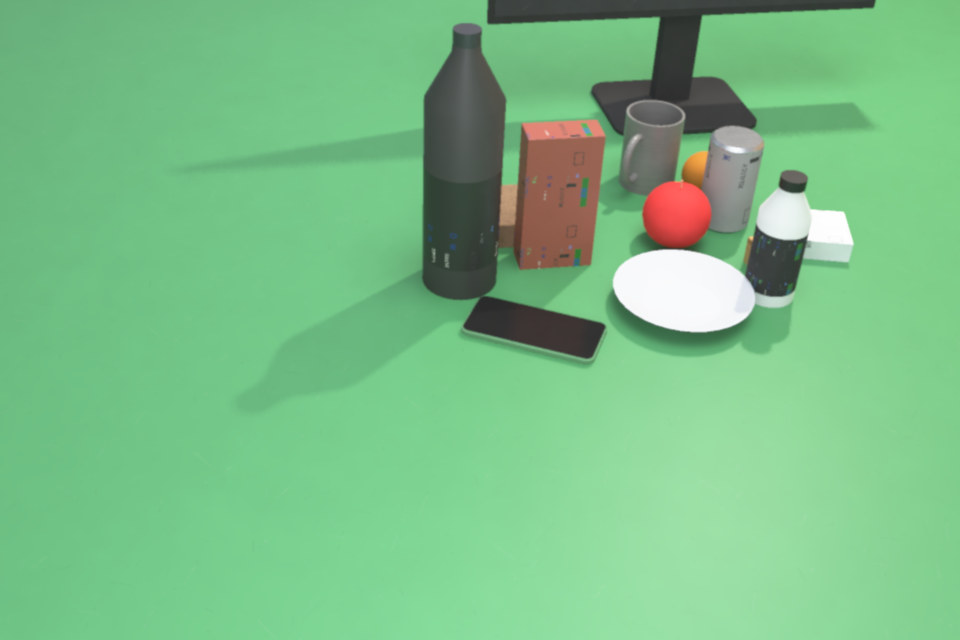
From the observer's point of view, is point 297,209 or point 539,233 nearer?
point 539,233

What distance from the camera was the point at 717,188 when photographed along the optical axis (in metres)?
1.428

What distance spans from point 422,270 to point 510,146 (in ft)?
1.163

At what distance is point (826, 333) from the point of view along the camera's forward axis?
1301 millimetres

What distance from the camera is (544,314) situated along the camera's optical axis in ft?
4.254

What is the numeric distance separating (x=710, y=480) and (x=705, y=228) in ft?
1.317

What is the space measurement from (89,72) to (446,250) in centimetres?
80.0

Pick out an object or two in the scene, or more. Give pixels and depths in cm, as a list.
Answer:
- phone [535, 330]: 127.2 cm
- bottle [780, 242]: 128.5 cm

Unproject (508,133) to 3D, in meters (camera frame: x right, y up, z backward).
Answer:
(0.041, 0.269, -1.660)

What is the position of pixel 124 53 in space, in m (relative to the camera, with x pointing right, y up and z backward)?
(-0.566, 0.424, -1.829)

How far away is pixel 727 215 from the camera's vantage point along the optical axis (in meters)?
1.443

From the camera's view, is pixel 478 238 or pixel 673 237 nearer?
pixel 478 238

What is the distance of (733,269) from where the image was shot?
4.450 ft

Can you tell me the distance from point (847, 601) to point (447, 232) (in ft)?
1.855

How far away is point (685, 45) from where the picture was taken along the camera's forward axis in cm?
169.1

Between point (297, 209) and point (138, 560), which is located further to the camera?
point (297, 209)

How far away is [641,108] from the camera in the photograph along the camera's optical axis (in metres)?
1.532

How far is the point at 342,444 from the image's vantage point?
1.126 m
